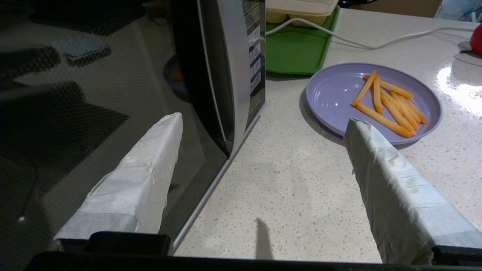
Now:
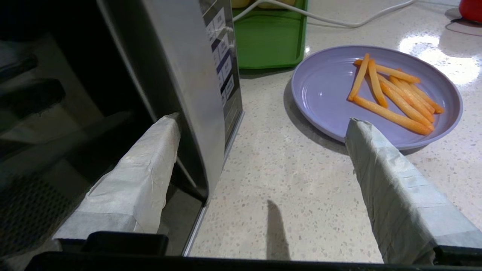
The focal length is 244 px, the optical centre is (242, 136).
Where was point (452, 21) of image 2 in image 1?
[461, 51]
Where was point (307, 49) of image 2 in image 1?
[326, 63]
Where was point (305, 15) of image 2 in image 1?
[331, 35]
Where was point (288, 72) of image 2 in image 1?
[307, 79]
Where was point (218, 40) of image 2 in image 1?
[253, 47]
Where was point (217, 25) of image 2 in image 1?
[254, 36]
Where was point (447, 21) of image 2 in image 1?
[458, 51]
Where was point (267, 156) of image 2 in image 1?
[279, 138]
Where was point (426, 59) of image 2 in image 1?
[427, 81]
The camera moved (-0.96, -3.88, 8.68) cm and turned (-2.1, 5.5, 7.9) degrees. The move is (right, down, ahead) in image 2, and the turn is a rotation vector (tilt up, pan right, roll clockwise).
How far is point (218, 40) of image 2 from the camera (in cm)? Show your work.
Match in image 1: (253, 47)
Lens distortion: small
Corrected for the turn = (253, 47) rotated by (2.1, -5.5, -7.9) degrees = (216, 37)
Shift in y = 37 - 40 = -3 px, too small to triangulate
Depth by eye ~ 17.8 cm
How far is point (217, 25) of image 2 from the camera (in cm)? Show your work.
Match in image 1: (254, 36)
Lens distortion: small
Corrected for the turn = (254, 36) rotated by (2.1, -5.5, -7.9) degrees = (216, 26)
Shift in x = 216 - 217 = -1 px, too small to triangulate
Depth by eye ~ 17.1 cm
